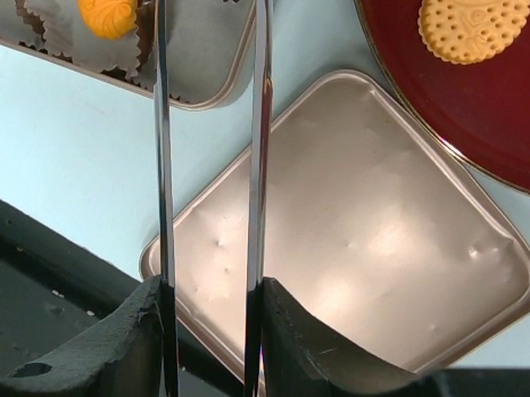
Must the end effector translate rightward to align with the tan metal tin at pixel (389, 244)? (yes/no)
Yes

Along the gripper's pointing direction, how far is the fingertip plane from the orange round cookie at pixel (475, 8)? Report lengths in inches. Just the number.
5.5

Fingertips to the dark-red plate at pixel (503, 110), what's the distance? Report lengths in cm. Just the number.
19.4

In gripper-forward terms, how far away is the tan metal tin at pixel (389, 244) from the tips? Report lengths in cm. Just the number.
8.4

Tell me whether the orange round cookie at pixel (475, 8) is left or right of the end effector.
right

